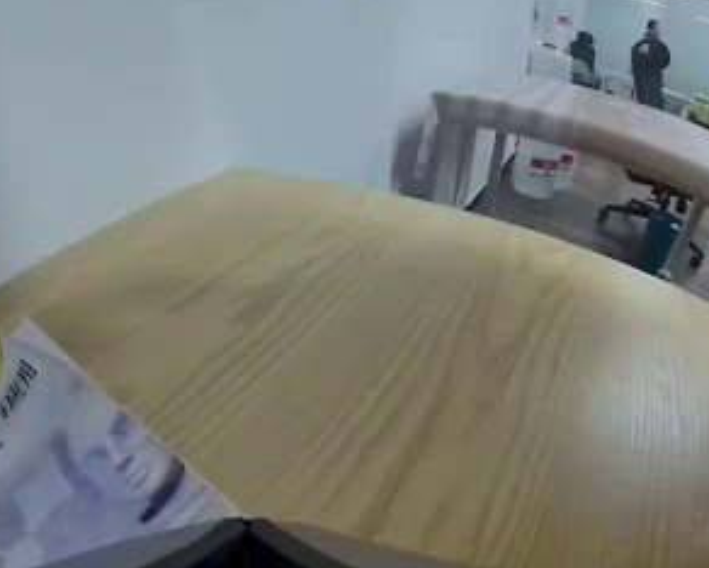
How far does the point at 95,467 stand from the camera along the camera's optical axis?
0.127 meters

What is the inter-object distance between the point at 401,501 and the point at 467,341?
120mm

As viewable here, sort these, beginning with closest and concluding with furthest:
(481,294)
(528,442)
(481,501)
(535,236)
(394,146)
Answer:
1. (481,501)
2. (528,442)
3. (481,294)
4. (535,236)
5. (394,146)

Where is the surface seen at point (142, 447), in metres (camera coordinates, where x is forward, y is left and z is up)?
(0.138, 0.095, -0.076)

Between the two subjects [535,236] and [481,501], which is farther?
[535,236]

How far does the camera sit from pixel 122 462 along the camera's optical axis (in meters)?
0.131

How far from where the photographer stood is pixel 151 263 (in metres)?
0.308

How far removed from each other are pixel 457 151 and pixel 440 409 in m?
0.937

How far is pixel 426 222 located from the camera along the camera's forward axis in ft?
1.261

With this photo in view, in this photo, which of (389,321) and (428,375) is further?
(389,321)

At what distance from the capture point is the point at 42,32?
0.819 feet

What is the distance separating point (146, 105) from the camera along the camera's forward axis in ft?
1.261

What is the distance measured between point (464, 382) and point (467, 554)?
0.319 feet

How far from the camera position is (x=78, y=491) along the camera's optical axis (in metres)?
0.116

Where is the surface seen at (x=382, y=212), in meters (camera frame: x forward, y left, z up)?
(0.400, -0.030, 0.076)

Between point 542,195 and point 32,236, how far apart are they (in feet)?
9.380

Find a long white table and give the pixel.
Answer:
(632, 142)

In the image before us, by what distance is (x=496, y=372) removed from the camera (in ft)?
0.728
